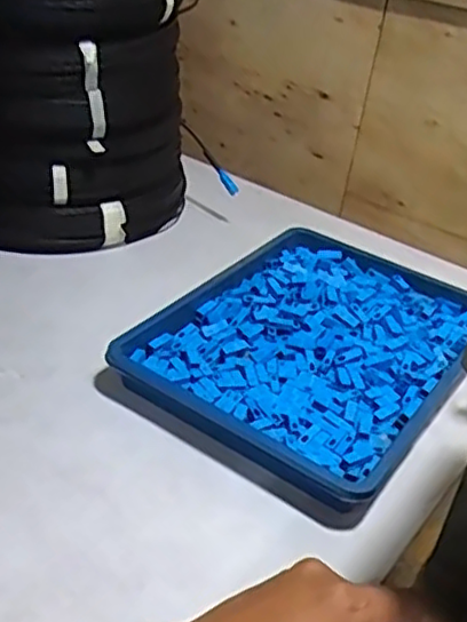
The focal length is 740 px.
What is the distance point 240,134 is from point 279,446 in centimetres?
67.9

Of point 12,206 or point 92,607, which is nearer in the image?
point 92,607

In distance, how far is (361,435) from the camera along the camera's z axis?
1.852ft

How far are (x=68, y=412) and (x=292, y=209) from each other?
0.429 m

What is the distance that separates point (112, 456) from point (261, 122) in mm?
684

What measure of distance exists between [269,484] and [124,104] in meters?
0.402

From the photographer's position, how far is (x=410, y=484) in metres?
0.563

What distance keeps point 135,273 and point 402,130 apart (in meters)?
0.414

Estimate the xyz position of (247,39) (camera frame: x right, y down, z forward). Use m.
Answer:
(0.019, -0.381, 1.042)

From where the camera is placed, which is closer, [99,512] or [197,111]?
[99,512]

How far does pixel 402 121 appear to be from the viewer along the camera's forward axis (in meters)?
0.943

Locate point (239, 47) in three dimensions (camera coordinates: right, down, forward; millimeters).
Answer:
(8, -374, 1054)

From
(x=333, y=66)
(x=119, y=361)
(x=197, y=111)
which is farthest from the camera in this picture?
(x=197, y=111)

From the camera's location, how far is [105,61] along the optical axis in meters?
0.685

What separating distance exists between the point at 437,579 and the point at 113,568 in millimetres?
200

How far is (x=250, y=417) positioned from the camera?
57.2cm

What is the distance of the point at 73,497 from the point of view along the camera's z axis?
50.0 centimetres

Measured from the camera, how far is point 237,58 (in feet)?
3.482

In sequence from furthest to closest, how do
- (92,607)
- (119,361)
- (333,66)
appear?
(333,66), (119,361), (92,607)

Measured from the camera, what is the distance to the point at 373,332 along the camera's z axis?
2.193 feet

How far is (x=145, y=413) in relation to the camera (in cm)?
57.9

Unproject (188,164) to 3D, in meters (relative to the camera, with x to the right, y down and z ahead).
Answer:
(-0.055, -0.177, 0.892)

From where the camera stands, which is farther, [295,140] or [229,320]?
[295,140]
